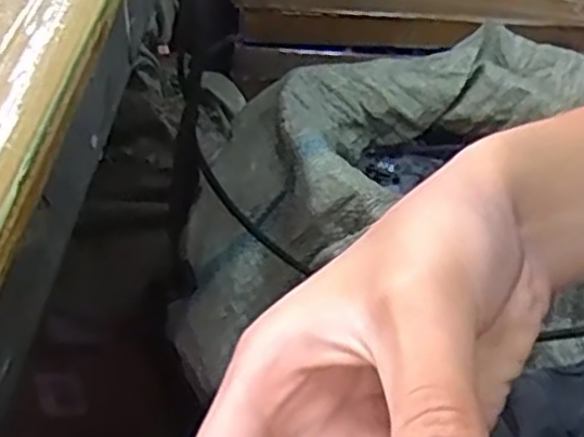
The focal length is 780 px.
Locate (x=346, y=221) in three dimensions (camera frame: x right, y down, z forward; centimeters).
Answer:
(3.7, 0.1, 54.8)

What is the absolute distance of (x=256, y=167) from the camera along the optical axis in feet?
2.098

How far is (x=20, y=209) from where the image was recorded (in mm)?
231

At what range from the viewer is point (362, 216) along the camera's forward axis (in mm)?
542

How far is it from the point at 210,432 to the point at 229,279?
428mm

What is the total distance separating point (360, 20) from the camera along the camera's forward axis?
1.010 meters

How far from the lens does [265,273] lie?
591mm

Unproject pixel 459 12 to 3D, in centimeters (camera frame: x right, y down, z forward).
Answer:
(21.3, -26.4, 99.2)

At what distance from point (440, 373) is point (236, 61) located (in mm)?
903

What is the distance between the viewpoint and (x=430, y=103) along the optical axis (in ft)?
2.299

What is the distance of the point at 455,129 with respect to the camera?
70.6 centimetres

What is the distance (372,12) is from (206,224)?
1.596 feet

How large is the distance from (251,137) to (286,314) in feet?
1.598

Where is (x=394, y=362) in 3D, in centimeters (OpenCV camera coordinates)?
(2.1, 2.9, 16.5)

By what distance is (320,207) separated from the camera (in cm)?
54.7

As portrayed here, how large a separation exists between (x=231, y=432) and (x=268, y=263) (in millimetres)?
417

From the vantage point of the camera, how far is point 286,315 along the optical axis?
193 millimetres
